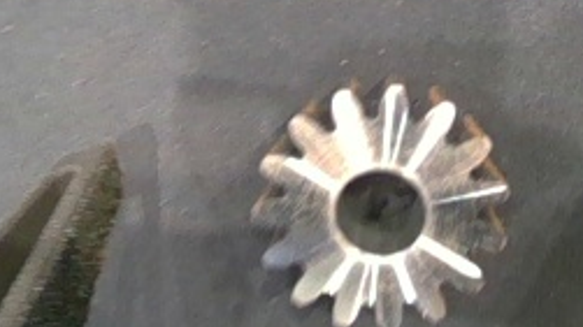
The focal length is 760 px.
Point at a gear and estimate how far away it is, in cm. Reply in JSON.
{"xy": [379, 200], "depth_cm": 12.3}
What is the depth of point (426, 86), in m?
0.142
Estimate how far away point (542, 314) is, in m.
0.152
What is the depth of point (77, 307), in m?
0.104
